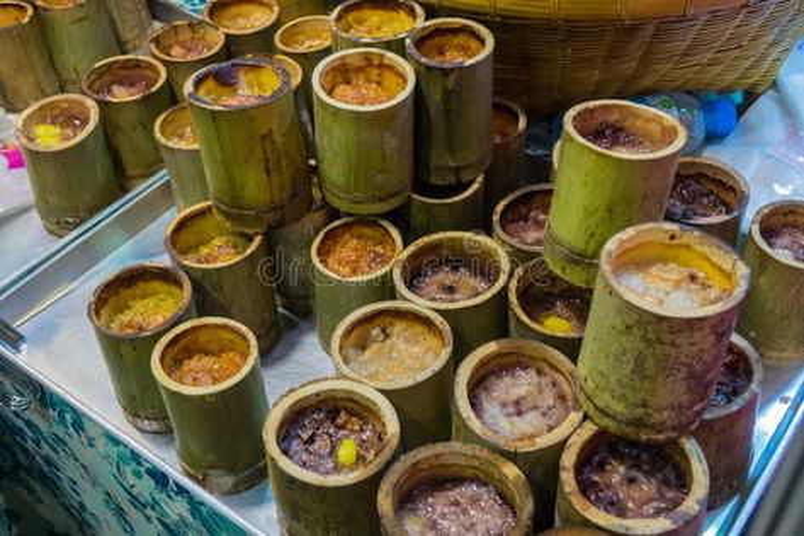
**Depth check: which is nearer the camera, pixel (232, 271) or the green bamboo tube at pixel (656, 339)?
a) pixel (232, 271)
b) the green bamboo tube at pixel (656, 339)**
b)

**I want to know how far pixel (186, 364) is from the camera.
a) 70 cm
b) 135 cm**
a)

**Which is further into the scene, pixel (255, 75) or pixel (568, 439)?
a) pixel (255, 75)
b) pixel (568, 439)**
a)

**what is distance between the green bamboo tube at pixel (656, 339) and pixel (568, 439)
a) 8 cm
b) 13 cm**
a)

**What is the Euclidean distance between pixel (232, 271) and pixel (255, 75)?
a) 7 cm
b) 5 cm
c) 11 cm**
c)

